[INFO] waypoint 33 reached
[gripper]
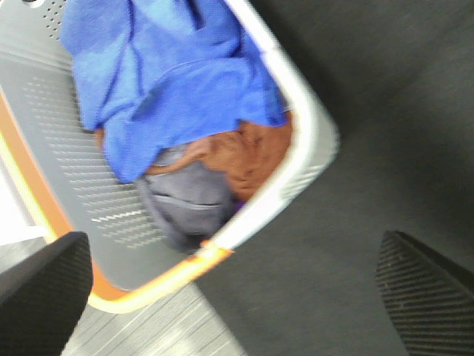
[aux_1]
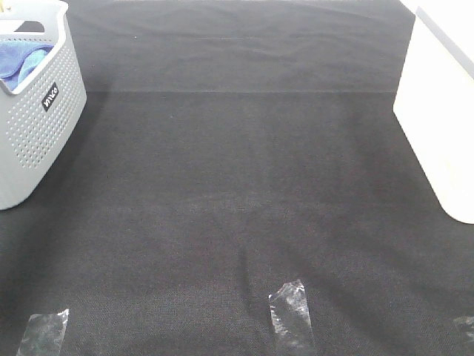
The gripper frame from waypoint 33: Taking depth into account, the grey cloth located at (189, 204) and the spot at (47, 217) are 14 cm apart.
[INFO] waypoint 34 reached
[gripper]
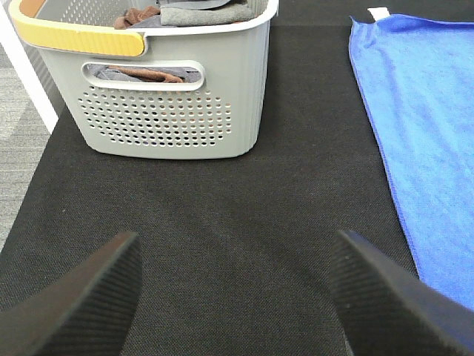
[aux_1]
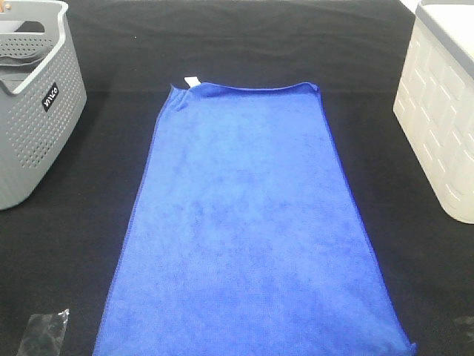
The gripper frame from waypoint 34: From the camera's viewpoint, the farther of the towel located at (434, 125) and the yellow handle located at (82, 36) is the towel.
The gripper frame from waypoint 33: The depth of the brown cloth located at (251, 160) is 39 cm.
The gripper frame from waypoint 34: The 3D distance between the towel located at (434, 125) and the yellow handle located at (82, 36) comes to 45 cm.
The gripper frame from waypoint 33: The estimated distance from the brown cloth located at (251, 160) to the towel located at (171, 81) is 13 cm.
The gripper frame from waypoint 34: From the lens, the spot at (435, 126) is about 50 cm away.
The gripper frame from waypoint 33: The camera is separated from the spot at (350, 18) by 40 cm.
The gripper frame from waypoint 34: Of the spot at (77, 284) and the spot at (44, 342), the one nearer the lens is the spot at (44, 342).
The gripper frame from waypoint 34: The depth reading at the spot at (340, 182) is 45 cm.
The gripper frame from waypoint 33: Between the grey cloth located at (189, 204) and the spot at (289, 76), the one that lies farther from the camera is the grey cloth located at (189, 204).
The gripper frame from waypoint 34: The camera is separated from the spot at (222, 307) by 35 cm.
